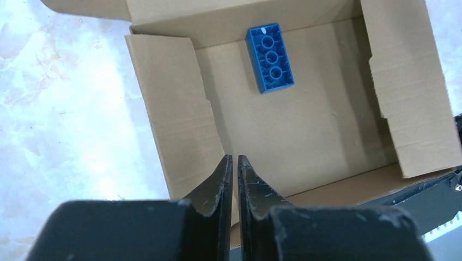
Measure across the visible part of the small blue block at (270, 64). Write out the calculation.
Physical span ≈ 6.5 cm
Edges: (261, 26), (277, 89)
Span in pixels = √((277 - 261)² + (89 - 26)²) = 65 px
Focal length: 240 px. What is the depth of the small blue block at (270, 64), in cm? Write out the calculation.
Distance = focal length · physical span / span in pixels = 240 · 6.5 / 65 = 24.0 cm
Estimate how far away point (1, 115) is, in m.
0.22
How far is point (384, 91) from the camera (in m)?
0.22
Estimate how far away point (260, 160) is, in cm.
26.3
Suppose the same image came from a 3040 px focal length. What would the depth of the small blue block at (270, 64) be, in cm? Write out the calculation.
Distance = focal length · physical span / span in pixels = 3040 · 6.5 / 65 = 304.0 cm
